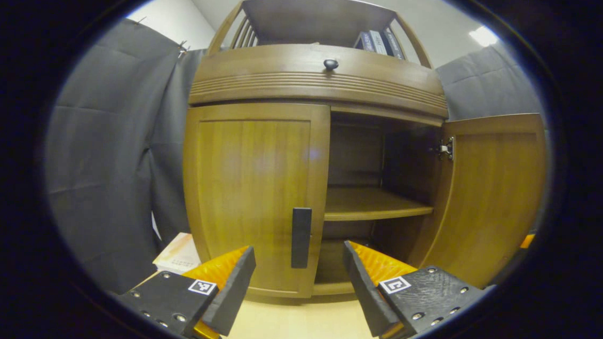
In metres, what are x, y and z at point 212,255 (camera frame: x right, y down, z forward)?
(-0.222, 0.250, 0.337)

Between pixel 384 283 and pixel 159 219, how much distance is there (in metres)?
1.15

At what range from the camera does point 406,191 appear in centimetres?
47.9

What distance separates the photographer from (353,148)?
663 mm

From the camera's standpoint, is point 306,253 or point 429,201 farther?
point 429,201

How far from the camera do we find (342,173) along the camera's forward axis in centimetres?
67.9

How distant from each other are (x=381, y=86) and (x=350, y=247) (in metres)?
0.33

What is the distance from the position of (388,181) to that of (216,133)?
2.034 feet

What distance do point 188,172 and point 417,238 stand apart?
2.007ft

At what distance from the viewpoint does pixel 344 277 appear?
0.46 metres

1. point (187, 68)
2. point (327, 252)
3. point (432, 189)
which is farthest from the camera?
point (187, 68)

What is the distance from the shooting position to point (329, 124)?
29.4cm

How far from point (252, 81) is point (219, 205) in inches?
11.50

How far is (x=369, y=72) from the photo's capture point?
0.28m

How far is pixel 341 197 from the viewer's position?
18.70 inches

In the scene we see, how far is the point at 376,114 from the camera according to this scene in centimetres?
29.9

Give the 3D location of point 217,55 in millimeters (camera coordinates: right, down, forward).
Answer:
(-193, -302, 275)

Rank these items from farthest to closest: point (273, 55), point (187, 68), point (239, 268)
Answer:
point (187, 68) > point (273, 55) > point (239, 268)

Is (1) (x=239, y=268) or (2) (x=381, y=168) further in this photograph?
(2) (x=381, y=168)

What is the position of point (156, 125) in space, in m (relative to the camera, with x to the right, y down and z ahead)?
(-0.857, -0.292, 0.703)

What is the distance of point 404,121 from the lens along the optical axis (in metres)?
0.33

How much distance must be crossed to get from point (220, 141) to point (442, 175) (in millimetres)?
495

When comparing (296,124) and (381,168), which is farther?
(381,168)
